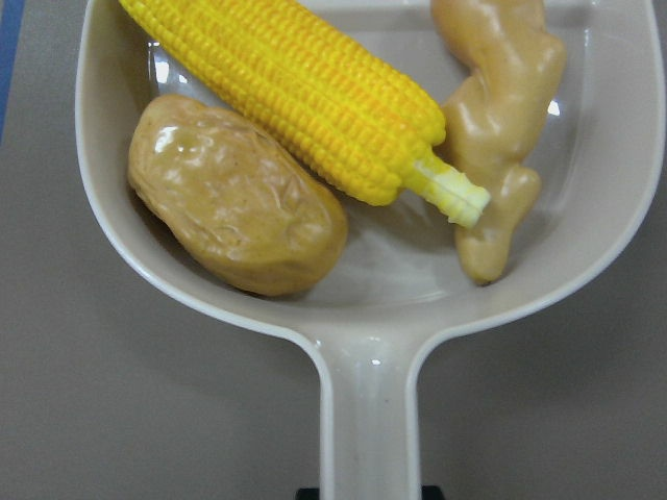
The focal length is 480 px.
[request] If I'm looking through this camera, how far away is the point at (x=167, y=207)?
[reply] 17.2 cm
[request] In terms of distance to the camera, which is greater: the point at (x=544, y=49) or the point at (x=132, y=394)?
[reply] the point at (x=132, y=394)
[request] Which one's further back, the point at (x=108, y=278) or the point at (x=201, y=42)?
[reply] the point at (x=108, y=278)
